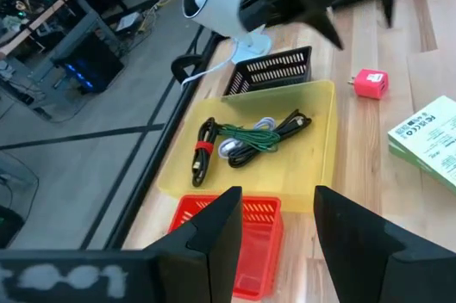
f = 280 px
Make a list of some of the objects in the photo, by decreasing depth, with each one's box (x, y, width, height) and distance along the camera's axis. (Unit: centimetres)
1. black computer tower: [59, 33, 64, 60], 293.6 cm
2. black plastic basket: [223, 46, 88, 50], 52.2 cm
3. black coiled cable: [192, 117, 26, 70], 49.6 cm
4. white coiled cable: [218, 117, 58, 42], 45.9 cm
5. black coiled cable: [228, 109, 83, 59], 43.6 cm
6. green coiled cable: [218, 124, 62, 28], 42.1 cm
7. yellow plastic tray: [157, 81, 180, 132], 41.3 cm
8. red power adapter: [348, 69, 41, 31], 40.8 cm
9. red plastic basket: [169, 195, 114, 105], 37.2 cm

